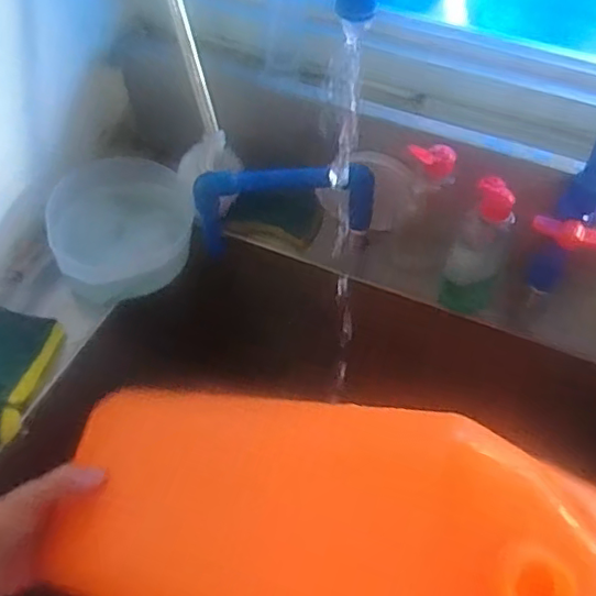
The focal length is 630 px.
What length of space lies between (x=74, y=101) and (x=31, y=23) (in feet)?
0.308

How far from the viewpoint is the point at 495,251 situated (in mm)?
569

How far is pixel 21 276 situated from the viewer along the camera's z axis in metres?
0.667

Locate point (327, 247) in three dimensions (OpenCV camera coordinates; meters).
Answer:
(0.035, -0.060, 0.708)

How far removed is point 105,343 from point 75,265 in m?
0.089

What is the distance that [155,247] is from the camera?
664mm

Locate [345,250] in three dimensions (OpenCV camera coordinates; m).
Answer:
(0.056, -0.058, 0.709)

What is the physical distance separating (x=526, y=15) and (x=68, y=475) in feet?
2.349

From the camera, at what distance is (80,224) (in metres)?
0.659

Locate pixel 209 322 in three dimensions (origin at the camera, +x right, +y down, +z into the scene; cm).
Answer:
(-9.8, 2.4, 73.0)

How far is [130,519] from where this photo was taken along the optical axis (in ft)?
1.671

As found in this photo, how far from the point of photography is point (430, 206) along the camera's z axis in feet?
2.085

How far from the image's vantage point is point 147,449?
0.498 m

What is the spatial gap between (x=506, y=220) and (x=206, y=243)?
31.3 centimetres

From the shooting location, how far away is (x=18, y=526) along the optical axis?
1.650 feet

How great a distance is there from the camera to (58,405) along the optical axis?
63.7 centimetres
